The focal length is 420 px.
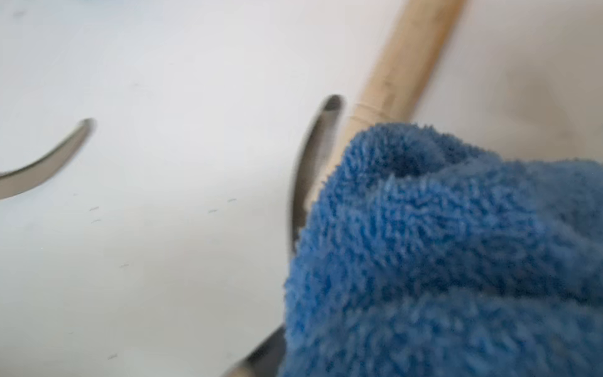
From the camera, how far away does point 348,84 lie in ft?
0.689

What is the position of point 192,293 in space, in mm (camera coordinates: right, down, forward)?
(-55, 50, 237)

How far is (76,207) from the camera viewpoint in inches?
10.92

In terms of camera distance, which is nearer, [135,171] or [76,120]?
[135,171]

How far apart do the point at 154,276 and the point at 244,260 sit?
0.057 metres

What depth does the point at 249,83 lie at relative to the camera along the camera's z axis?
0.235m

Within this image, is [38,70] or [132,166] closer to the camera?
[132,166]

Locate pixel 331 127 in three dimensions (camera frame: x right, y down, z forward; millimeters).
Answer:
(17, -30, 212)

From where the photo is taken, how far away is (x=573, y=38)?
168mm

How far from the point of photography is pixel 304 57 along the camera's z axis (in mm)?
222

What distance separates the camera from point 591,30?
0.165m

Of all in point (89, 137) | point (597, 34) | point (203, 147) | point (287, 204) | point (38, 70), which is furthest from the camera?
point (38, 70)

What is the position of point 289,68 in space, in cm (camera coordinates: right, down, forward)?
(-0.5, -6.1, 22.6)

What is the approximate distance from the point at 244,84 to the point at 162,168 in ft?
0.216

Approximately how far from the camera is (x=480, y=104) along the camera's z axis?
0.183 m

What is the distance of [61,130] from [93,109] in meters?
0.028

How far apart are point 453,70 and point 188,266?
16.7cm

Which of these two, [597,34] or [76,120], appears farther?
[76,120]

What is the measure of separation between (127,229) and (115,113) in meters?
0.068

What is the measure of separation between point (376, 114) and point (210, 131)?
10.4 centimetres

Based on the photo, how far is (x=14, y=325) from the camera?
28.8cm

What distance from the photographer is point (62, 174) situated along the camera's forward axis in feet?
0.937

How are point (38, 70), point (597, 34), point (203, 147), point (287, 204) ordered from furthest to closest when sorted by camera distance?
point (38, 70), point (203, 147), point (287, 204), point (597, 34)
